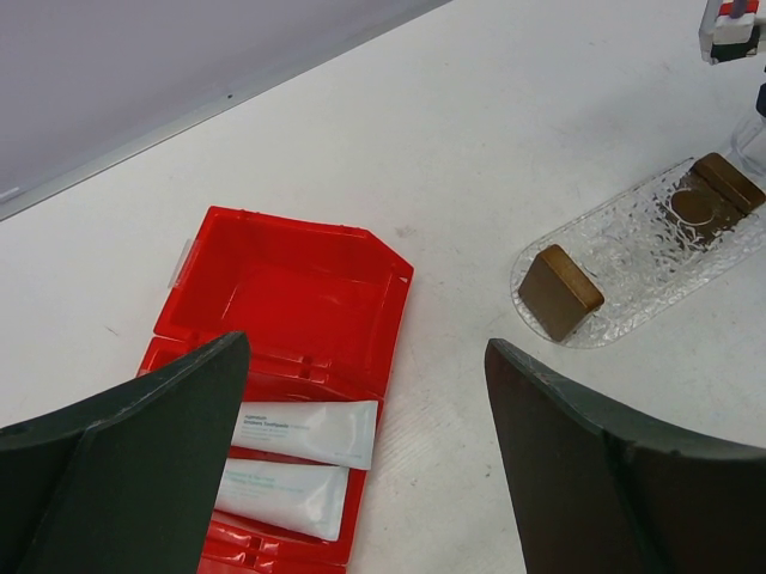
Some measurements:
- Check: the brown end block located at (x=557, y=292) lies to the left of the end effector? Yes or no?
- no
- Q: how far are the fingertips from the silvery-grey toothpaste tube located at (x=333, y=433) in centimetres? No need to be exact.
- 21 cm
- Check whether the red plastic compartmented bin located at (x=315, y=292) sits less than 20 cm away from the jaw tips. Yes or no?
- no
- How far should the end effector advance along its axis to be level with the brown end block located at (x=557, y=292) in centimetres? No need to be exact.
- 15 cm
